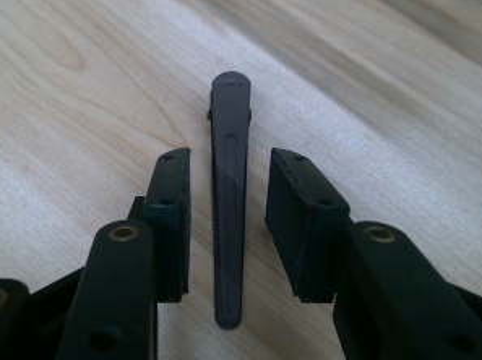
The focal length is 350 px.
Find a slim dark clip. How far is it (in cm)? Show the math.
Position in the image: (228, 206)
Edge pixels: (229, 72), (229, 328)
Apparent size = 328 - 72 = 256 px
True size ≈ 7.5 cm
Depth = focal length × true size / apparent size = 350 × 7.5 / 256 = 10.3 cm
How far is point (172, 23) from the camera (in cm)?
12.8
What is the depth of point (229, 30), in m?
0.126
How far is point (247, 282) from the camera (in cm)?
11.0
